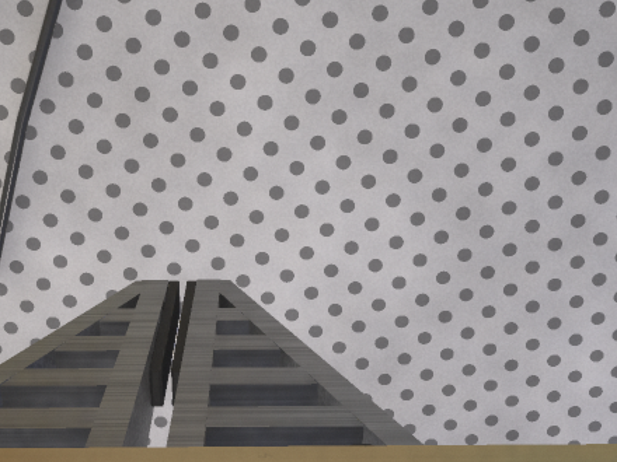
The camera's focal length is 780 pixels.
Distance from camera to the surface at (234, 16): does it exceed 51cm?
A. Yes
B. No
B
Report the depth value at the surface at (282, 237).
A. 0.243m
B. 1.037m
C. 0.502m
A
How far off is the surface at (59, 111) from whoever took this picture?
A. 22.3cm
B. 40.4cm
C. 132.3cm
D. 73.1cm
A
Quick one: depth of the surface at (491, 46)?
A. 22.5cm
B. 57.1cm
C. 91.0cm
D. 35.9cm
A
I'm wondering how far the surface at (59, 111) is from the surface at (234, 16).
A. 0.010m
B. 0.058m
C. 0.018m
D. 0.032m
B
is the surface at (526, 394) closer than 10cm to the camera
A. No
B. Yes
A
